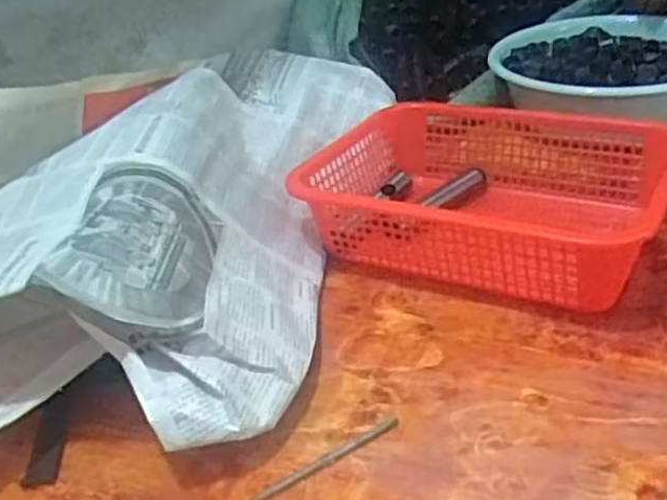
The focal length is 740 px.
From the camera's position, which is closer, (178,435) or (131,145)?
(178,435)

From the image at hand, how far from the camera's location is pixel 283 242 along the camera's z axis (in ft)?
2.330

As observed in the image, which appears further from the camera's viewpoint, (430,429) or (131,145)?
(131,145)

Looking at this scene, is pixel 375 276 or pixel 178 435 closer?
pixel 178 435

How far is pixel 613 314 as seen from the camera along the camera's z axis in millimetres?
608

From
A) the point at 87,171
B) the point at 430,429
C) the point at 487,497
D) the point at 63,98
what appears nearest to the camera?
the point at 487,497

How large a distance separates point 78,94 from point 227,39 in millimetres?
237

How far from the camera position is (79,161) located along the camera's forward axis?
62.4 centimetres

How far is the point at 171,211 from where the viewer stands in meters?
0.588

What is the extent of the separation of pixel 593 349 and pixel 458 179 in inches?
10.65

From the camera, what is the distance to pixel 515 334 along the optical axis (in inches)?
23.99

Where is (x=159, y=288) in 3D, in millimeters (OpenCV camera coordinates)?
(-122, 26, 530)

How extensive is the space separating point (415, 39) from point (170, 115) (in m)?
0.427

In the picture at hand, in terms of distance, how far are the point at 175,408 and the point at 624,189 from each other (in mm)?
484

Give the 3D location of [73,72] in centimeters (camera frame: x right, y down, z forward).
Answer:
(-25.2, -17.3, 71.9)

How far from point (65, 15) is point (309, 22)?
13.87 inches

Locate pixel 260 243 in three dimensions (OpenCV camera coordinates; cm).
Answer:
(-6.6, -0.7, 67.6)

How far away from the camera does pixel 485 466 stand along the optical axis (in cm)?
50.2

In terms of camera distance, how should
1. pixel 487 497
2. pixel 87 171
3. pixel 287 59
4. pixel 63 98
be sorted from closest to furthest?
pixel 487 497 < pixel 87 171 < pixel 63 98 < pixel 287 59

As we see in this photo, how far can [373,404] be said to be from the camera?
56.7 centimetres

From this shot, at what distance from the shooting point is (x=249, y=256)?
2.133ft

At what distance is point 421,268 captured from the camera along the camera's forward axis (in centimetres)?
68.5

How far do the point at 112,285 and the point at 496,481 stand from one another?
0.924ft
